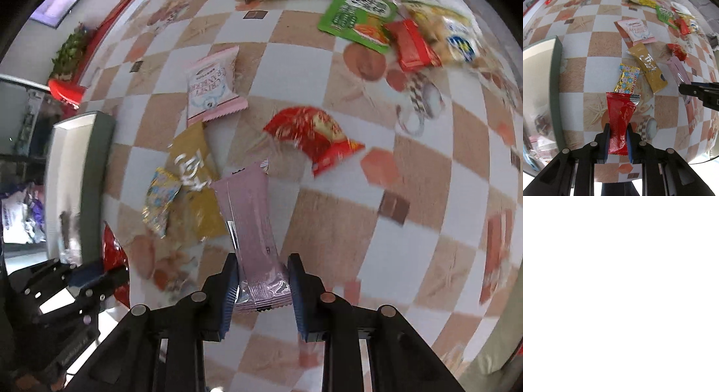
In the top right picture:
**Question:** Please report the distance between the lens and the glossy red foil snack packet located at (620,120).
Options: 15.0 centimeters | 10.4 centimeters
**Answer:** 10.4 centimeters

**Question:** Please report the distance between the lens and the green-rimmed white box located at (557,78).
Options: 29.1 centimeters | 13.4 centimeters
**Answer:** 13.4 centimeters

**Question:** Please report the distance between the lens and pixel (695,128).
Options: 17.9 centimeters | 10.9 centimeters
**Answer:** 17.9 centimeters

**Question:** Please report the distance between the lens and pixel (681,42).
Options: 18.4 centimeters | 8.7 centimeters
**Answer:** 18.4 centimeters

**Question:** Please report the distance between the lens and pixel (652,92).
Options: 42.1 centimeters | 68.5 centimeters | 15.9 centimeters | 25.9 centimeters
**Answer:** 15.9 centimeters

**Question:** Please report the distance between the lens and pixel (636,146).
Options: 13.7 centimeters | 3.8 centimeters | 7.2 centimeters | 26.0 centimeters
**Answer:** 7.2 centimeters

